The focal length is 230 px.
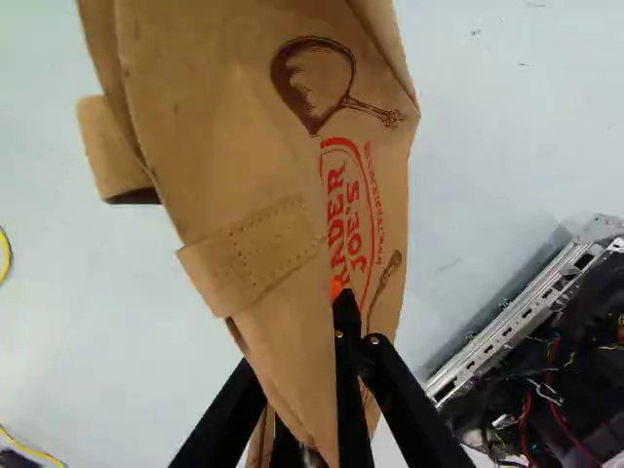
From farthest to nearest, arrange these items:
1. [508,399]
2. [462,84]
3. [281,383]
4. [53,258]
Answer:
[53,258] → [508,399] → [462,84] → [281,383]

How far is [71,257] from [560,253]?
983 millimetres

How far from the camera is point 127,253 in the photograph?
0.479 m

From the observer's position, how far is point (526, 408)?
1.351 ft

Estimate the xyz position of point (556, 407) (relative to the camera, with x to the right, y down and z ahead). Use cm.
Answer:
(40.0, 28.0, 37.4)

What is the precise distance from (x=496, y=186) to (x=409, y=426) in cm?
47.4

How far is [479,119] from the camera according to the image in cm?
38.8

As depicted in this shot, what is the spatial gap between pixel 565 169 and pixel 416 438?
559 millimetres

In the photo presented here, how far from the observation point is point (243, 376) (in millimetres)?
106

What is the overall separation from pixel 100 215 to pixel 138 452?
779mm

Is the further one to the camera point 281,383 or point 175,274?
point 175,274

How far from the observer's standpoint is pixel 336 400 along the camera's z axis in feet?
0.309

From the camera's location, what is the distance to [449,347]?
549 millimetres

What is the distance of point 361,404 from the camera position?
95mm

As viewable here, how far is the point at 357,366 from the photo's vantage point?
11.6cm

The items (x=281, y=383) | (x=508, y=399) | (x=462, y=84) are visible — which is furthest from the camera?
(x=508, y=399)

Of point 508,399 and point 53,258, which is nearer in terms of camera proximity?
point 508,399

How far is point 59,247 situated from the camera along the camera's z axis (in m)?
0.478

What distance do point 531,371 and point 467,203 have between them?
332mm

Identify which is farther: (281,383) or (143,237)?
(143,237)

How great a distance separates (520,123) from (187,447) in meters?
0.565

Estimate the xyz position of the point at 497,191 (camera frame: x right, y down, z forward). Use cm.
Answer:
(32.8, -9.4, 42.6)

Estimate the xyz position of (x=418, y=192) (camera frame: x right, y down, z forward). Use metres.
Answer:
(0.181, -0.092, 0.429)
